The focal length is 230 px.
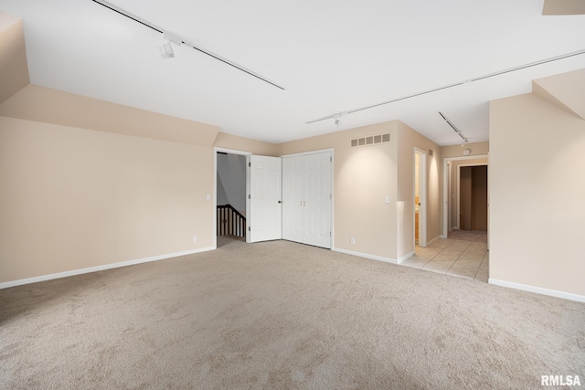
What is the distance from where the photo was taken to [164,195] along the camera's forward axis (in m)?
4.53

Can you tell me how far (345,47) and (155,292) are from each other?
356 cm

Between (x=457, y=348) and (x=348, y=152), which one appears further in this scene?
(x=348, y=152)

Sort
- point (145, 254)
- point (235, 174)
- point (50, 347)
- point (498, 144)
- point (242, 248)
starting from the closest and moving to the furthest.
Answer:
point (50, 347)
point (498, 144)
point (145, 254)
point (242, 248)
point (235, 174)

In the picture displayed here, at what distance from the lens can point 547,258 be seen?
2.92m

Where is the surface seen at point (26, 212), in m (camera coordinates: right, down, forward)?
(-3.72, 0.24, 3.22)

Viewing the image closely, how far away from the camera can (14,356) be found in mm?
1788

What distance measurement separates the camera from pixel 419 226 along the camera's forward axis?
572 centimetres

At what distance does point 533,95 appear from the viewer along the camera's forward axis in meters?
3.01

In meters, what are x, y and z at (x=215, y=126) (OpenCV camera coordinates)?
(-1.56, -1.39, 4.66)

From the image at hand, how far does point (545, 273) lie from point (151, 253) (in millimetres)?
6042

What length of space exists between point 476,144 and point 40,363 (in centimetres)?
833

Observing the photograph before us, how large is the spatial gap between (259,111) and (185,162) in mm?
2032

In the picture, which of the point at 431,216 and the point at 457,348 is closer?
the point at 457,348

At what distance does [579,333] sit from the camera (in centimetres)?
211

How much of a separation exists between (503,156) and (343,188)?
2558mm

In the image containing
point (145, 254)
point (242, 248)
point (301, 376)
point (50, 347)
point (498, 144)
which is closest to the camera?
point (301, 376)

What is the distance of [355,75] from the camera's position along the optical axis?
2656 mm

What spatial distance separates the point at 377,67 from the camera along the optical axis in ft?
8.13

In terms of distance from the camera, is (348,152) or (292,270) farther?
(348,152)

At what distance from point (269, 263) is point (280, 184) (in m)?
2.57

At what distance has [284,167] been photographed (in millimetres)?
6180

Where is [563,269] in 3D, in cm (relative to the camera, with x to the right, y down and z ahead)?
(332, 92, 283)
